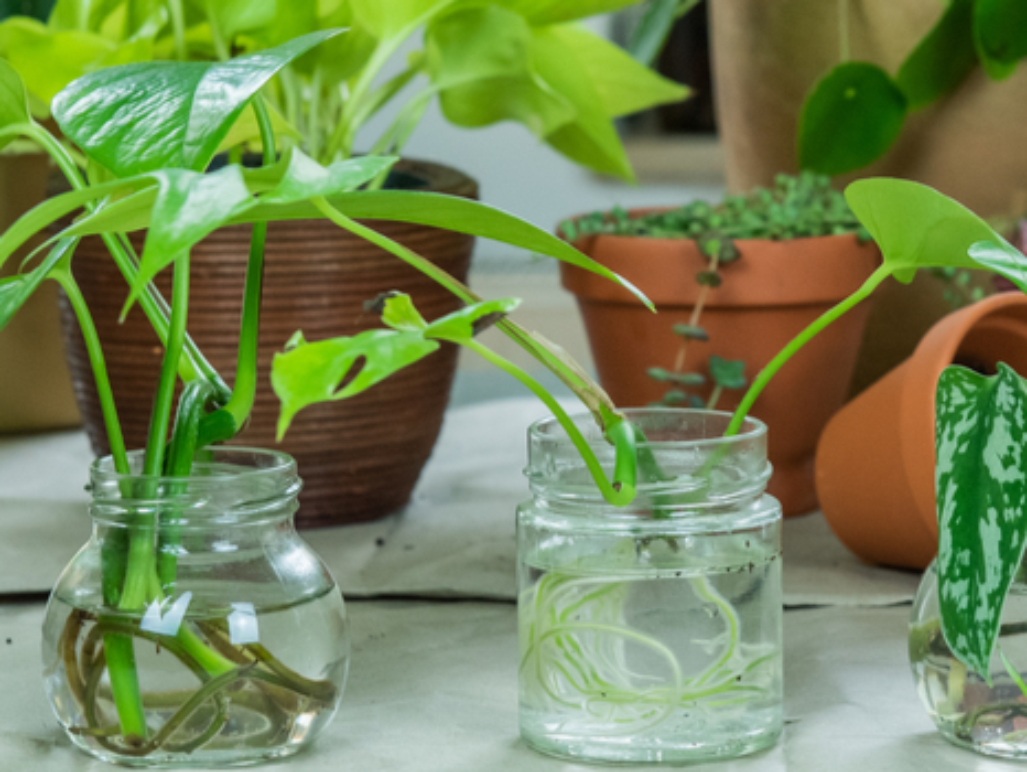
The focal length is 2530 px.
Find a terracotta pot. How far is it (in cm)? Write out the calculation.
Location: (311, 305)
Edges: (69, 331), (457, 362)
Apparent span = √((457 - 69)² + (362 - 331)²) = 389 px
Real span ≈ 13.7 cm
Distance = focal length · real span / apparent span = 2530 · 13.7 / 389 = 89.1 cm
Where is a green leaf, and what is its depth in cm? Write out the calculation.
Location: (984, 499)
Edges: (973, 667), (999, 365)
Apparent span = √((999 - 973)² + (667 - 365)²) = 303 px
Real span ≈ 7.3 cm
Distance = focal length · real span / apparent span = 2530 · 7.3 / 303 = 61.0 cm
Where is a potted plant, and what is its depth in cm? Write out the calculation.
Location: (730, 307)
Edges: (558, 230), (853, 365)
Apparent span = √((853 - 558)² + (365 - 230)²) = 324 px
Real span ≈ 11.5 cm
Distance = focal length · real span / apparent span = 2530 · 11.5 / 324 = 89.8 cm
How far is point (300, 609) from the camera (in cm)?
66.2
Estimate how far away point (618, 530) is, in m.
0.654
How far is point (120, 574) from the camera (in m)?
0.650
